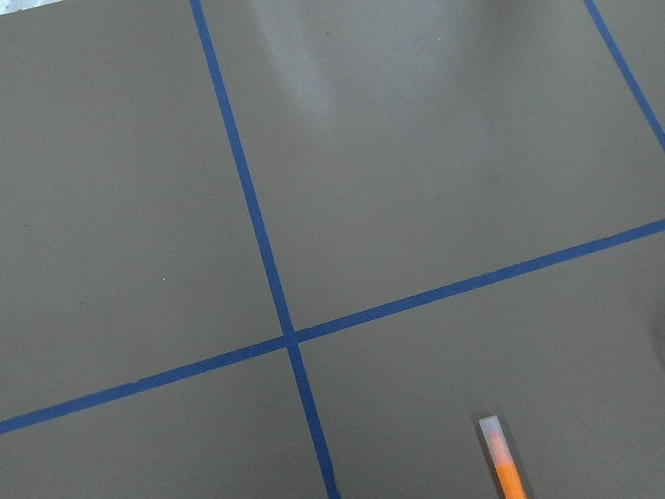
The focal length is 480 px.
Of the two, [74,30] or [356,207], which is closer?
[356,207]

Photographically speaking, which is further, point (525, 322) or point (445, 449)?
point (525, 322)

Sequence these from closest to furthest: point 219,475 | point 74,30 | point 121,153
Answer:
point 219,475
point 121,153
point 74,30

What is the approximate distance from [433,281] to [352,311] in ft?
0.255

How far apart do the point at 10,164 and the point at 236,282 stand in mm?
245

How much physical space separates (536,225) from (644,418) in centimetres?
18.6

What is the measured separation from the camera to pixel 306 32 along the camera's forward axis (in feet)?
1.616

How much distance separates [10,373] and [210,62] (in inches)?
13.28

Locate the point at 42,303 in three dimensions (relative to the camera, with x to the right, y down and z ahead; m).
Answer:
(-0.254, 0.045, 0.422)

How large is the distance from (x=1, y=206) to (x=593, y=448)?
0.562 meters

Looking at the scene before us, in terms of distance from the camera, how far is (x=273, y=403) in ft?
1.324

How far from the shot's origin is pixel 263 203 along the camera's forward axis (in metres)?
0.447

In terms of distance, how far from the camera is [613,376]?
0.412 meters

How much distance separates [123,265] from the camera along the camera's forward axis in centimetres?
43.1

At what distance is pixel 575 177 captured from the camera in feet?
1.501

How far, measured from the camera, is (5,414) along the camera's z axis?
398mm

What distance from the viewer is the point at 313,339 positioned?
1.369 feet

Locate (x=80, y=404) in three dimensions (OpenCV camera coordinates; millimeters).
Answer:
(-210, 128, 401)

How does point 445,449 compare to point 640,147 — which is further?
point 640,147

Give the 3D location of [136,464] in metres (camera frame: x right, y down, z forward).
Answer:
(-0.159, 0.173, 0.391)

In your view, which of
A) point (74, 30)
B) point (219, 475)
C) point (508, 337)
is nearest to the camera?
point (219, 475)

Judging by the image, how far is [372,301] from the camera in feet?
1.397

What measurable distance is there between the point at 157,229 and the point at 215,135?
4.14 inches
